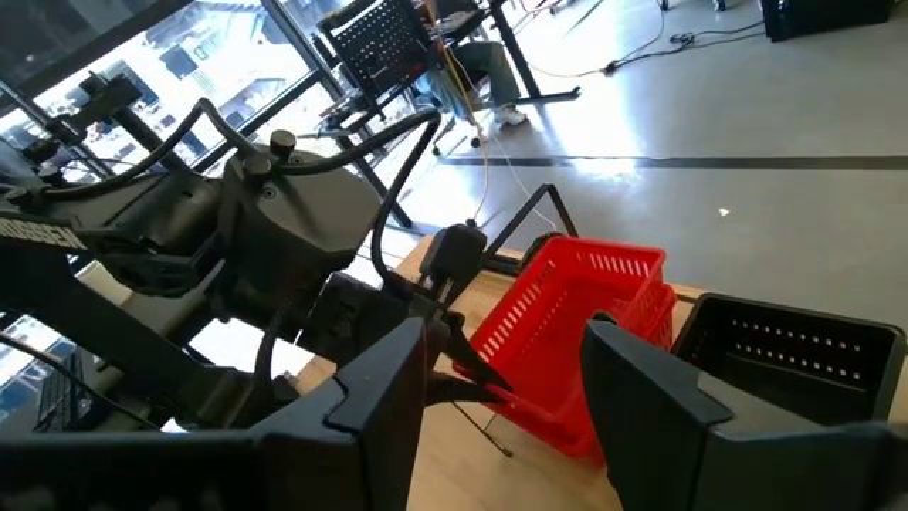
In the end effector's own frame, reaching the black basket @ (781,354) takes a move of 212 millimetres to the right, 120 millimetres down and 181 millimetres forward.
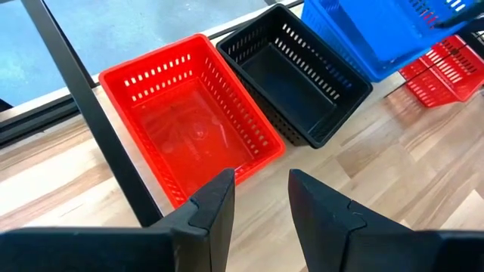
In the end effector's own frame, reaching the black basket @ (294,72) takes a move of 60 millimetres to the right, 25 millimetres up and 260 millimetres forward.
